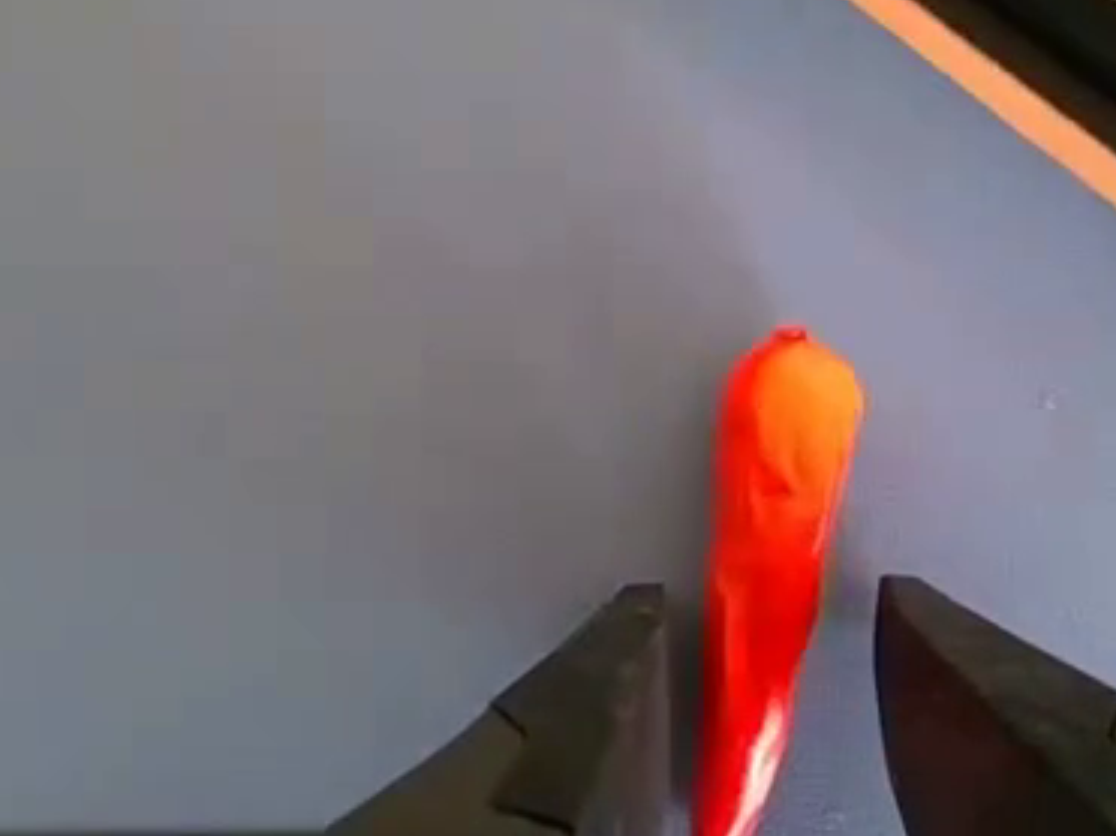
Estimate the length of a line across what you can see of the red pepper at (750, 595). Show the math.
Physical size ≈ 1.2 cm
Endpoints: (707, 586), (816, 609)
Size in pixels = √((816 - 707)² + (609 - 586)²) = 111 px
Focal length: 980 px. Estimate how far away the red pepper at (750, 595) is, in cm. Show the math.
Distance from the camera = focal length · physical size / size in pixels = 980 · 1.2 / 111 = 10.6 cm
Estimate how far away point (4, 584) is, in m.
0.108
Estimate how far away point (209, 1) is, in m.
0.115
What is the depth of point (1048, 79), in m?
0.116
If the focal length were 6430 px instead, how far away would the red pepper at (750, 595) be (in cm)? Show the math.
Distance from the camera = focal length · physical size / size in pixels = 6430 · 1.2 / 111 = 69.5 cm
